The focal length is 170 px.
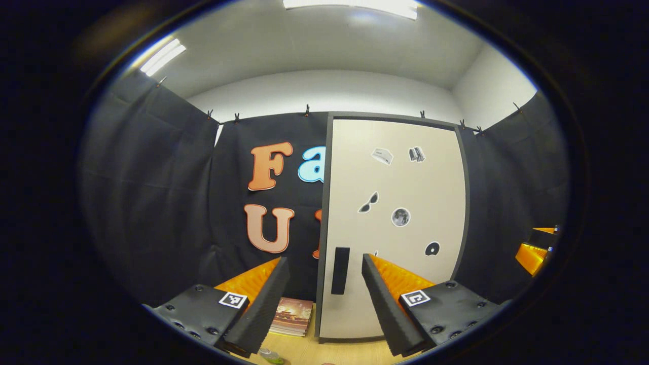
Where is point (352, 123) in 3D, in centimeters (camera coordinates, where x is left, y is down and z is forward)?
(-6.9, -16.9, 37.0)

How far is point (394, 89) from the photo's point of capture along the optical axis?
1192mm

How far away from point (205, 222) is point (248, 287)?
1.012m

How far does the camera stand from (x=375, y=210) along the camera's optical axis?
323mm

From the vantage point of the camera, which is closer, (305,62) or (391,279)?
(391,279)

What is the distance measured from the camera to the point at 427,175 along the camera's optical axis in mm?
314

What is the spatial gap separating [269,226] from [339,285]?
603 mm

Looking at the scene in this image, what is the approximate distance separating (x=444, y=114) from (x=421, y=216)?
1533mm

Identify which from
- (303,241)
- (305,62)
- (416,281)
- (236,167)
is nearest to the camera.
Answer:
(416,281)

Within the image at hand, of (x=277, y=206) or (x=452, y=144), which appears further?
(x=277, y=206)

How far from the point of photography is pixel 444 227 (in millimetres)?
276

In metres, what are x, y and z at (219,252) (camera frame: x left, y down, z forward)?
(0.673, 0.494, 0.795)

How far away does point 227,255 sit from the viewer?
0.807 m

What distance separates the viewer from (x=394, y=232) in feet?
1.004

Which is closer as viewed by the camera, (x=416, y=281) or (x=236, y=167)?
(x=416, y=281)

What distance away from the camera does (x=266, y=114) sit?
1058mm

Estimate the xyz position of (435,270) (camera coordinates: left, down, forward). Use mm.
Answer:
(-254, 225, 255)

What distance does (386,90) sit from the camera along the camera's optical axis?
1.195 metres

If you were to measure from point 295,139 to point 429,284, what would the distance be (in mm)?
991

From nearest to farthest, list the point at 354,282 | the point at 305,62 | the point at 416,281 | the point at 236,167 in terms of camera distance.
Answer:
the point at 416,281
the point at 354,282
the point at 236,167
the point at 305,62

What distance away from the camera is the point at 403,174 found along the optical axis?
32.4 cm

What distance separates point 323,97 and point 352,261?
1.386 metres

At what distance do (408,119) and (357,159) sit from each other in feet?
0.607
